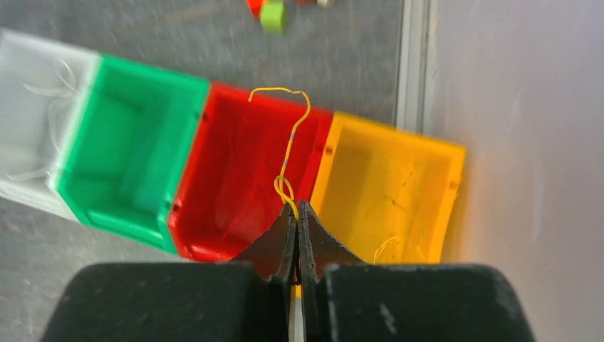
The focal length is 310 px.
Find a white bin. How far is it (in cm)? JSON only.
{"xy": [43, 103], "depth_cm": 37.6}
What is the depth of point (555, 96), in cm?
16.3
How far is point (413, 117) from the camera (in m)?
0.361
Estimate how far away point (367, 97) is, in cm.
35.9
